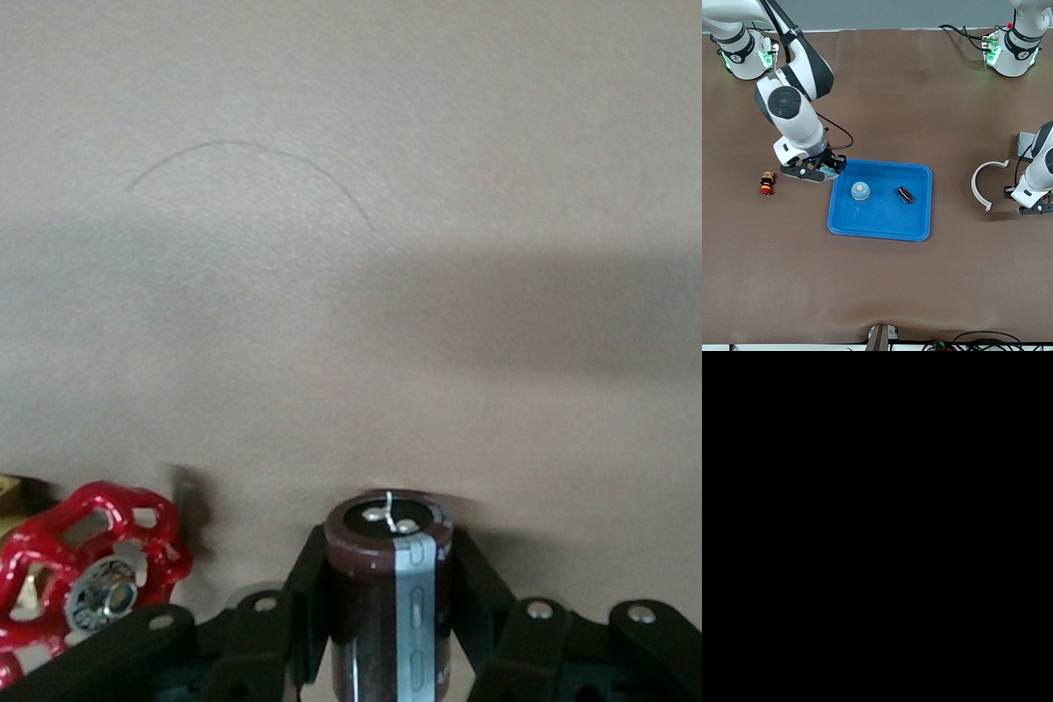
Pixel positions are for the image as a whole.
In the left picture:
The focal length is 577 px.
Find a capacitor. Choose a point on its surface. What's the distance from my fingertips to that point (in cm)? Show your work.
Where the fingertips would meet: at (394, 580), depth: about 16.4 cm
Capacitor: at (390, 595), depth: about 12.9 cm
Ahead = object depth - fingertip depth = 12.9 - 16.4 = -3.5 cm
Right of the fingertips: about 0.1 cm
Down from the fingertips: about -1.0 cm
Total distance = sqrt(ahead^2 + right^2 + down^2) = sqrt((-3.5)^2 + 0.1^2 + (-1.0)^2) = 3.6 cm
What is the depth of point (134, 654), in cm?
10.0
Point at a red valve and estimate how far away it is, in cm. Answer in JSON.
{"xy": [78, 573], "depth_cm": 12.6}
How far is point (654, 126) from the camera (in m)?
0.128
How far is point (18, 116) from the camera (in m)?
0.149
